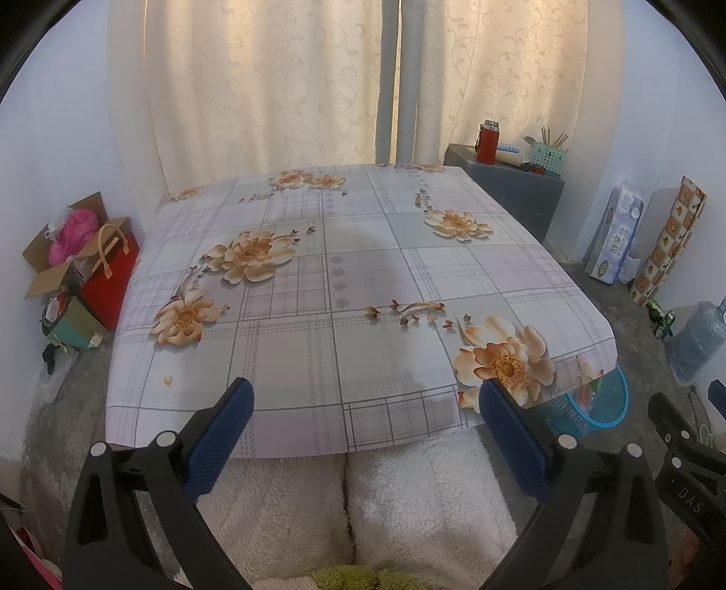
Tell me the distance between the camera and the spot at <584, 220>.
The depth is 101.2 cm.
Tell me the distance between the camera and the spot at <247, 135>.
The depth is 93.7 cm.
Tell me the distance between the camera and the spot at <435, 160>.
The depth is 108.4 cm.
Tell me the distance between the camera and the spot at <513, 437>.
The depth is 7.7 cm.
